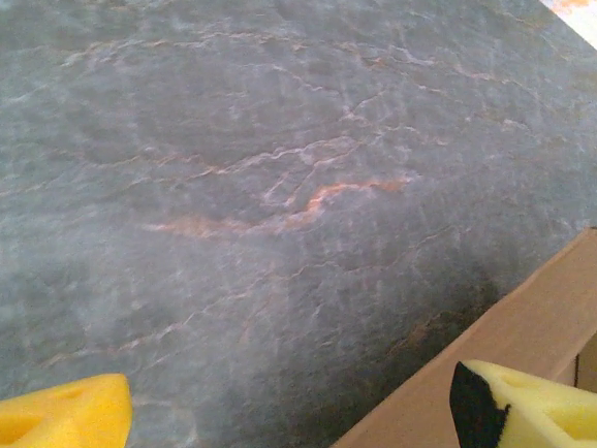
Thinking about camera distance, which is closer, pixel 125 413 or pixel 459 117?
pixel 125 413

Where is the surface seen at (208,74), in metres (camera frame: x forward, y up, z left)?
(0.216, 0.080, 0.048)

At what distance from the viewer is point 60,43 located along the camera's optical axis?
181 mm

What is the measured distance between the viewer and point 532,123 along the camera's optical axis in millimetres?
380

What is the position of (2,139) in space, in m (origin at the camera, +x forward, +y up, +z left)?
(0.164, 0.035, 0.123)

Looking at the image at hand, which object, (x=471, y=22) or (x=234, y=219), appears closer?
(x=234, y=219)

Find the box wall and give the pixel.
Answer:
(496, 334)

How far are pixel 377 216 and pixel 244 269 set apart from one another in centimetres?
10.0

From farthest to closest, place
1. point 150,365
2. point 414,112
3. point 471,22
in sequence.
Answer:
1. point 471,22
2. point 414,112
3. point 150,365

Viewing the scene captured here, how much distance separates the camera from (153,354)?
184 millimetres

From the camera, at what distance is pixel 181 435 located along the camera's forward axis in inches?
7.29

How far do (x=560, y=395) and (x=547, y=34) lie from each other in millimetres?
454

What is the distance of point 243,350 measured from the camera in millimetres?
207

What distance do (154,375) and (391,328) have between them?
14.8 centimetres

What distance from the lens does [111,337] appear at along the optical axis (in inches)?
6.91

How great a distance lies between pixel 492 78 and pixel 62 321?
0.37 meters

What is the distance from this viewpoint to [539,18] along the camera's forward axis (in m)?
0.41

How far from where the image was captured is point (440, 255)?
292mm
